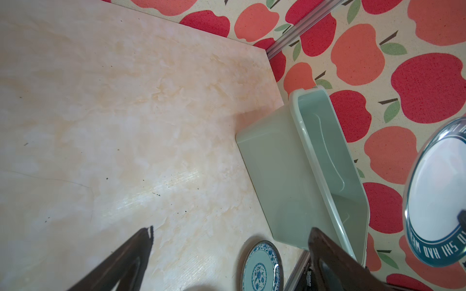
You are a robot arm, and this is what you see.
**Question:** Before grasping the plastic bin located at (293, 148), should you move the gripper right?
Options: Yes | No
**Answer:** Yes

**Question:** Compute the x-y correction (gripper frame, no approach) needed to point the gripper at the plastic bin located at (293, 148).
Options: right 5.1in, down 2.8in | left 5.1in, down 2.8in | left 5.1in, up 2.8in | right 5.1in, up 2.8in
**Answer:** right 5.1in, down 2.8in

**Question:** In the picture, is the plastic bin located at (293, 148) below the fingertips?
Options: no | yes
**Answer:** no

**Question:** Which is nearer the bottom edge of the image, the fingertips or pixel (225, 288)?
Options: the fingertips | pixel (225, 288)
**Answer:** pixel (225, 288)

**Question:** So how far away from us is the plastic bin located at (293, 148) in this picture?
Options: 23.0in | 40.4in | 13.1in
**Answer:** 13.1in

